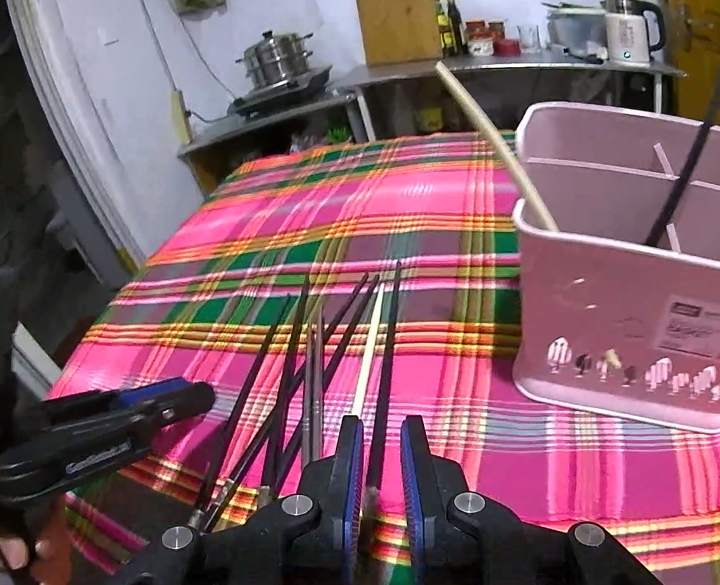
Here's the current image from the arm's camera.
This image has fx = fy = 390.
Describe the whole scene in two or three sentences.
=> Several dark, metallic and pale chopsticks lie on a table covered by a bright, colourful cloth, with a pink compartmented container to the right. Black gripper jaws reach in from the bottom, and another black gripper is at the left. Behind the table are metal-topped counters holding a steel pot, bottles, jars and a kettle.
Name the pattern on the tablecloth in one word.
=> Plaid
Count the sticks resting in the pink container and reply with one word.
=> Two
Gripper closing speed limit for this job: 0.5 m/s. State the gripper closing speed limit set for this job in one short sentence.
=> The gripper closing speed limit is 0.5 m/s.
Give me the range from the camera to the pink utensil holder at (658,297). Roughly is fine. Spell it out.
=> one hundred twenty-five millimetres
